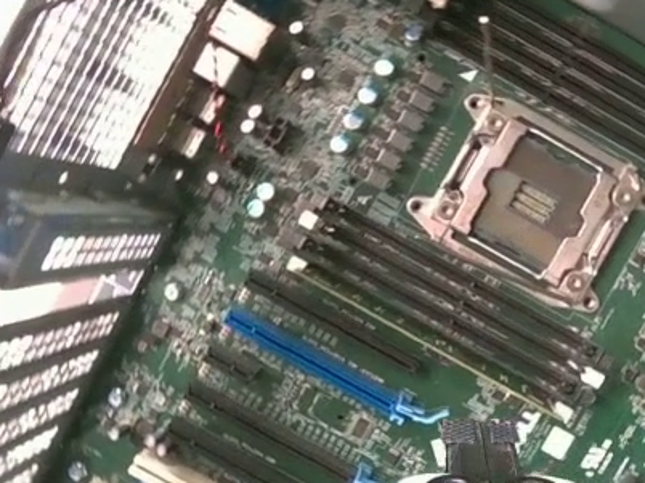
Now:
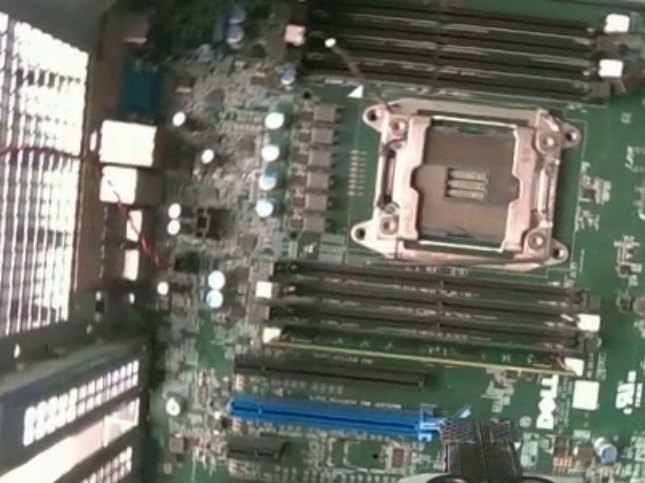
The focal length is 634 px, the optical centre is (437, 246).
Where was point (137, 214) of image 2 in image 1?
[221, 99]
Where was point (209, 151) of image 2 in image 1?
[310, 70]
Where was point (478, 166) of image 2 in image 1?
[552, 191]
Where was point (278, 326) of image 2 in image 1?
[305, 259]
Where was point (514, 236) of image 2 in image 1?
[556, 270]
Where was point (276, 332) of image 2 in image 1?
[302, 264]
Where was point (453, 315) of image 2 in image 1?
[468, 318]
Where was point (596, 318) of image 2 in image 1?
[600, 376]
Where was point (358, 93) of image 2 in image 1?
[470, 77]
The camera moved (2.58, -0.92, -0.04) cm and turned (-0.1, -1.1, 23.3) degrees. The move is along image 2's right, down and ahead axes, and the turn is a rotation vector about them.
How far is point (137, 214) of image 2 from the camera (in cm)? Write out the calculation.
Match in image 1: (221, 99)
Lens distortion: small
With the camera's turn undone = (221, 99) rotated by (0.1, 1.1, -23.3) degrees = (194, 193)
Disparity in x = 194 - 137 = 57 px
Pixels from centre = 194 - 437 = -243 px
Depth = (focal length × move right - pixels from centre × move ahead) / disparity = (634 × 2.58 - (-243) × (-0.04)) / 57 = (1635.72 - 9.72) / 57 = 1626 / 57 = 28.5 cm
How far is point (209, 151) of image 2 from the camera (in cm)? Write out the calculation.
Match in image 1: (310, 70)
Lens distortion: small
With the camera's turn undone = (310, 70) rotated by (0.1, 1.1, -23.3) degrees = (263, 132)
Disparity in x = 263 - 209 = 54 px
Pixels from centre = 263 - 437 = -174 px
Depth = (focal length × move right - pixels from centre × move ahead) / disparity = (634 × 2.58 - (-174) × (-0.04)) / 54 = (1635.72 - 6.96) / 54 = 1628.76 / 54 = 30.2 cm
